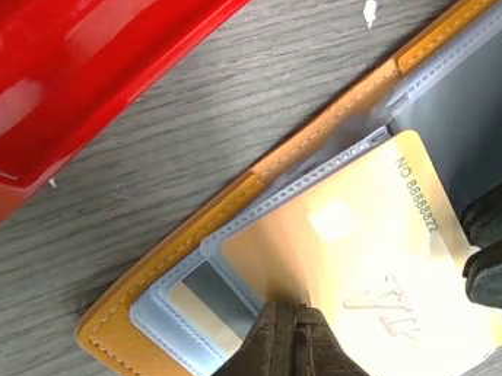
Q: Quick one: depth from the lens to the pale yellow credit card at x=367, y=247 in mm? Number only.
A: 147
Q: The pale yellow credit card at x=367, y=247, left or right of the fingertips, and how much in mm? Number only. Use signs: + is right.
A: 19
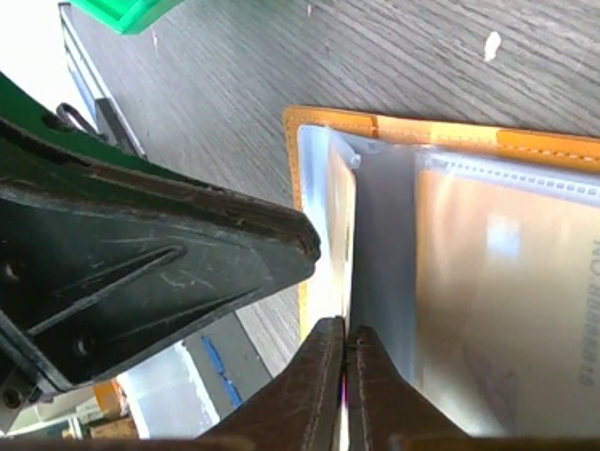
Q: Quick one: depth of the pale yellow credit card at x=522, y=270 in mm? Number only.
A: 113
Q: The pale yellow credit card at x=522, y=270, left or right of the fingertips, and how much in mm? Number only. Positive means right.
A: 33
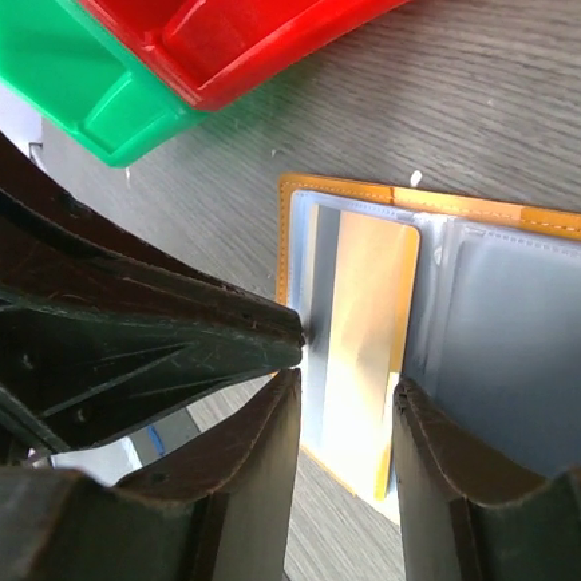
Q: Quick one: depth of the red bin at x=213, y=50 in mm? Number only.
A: 152
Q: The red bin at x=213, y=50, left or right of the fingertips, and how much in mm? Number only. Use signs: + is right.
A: -39
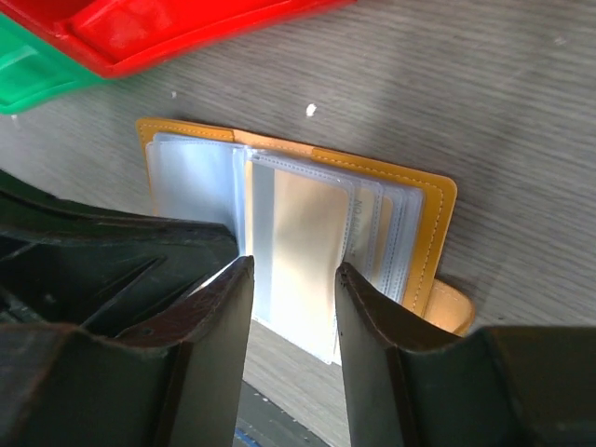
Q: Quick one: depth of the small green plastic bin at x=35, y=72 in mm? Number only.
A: 173
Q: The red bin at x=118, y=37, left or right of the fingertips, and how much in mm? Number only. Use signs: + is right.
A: -64
